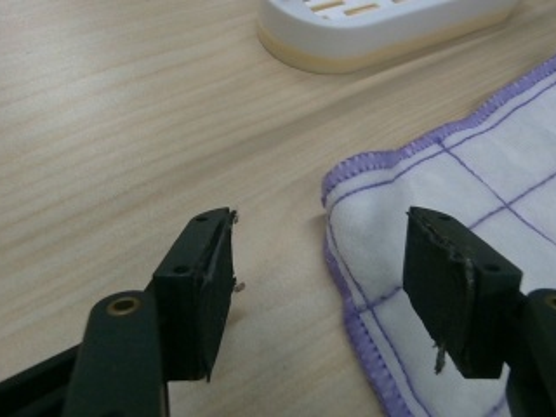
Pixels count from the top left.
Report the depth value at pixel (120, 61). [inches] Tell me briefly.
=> Around 6.9 inches.
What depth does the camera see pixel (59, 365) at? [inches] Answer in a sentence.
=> It's roughly 2.5 inches from the lens.
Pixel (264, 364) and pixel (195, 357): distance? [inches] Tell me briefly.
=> Close to 1.9 inches.
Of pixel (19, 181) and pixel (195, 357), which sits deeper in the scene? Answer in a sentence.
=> Pixel (19, 181) is farther.
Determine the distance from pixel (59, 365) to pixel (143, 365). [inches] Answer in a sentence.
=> My estimate is 0.8 inches.
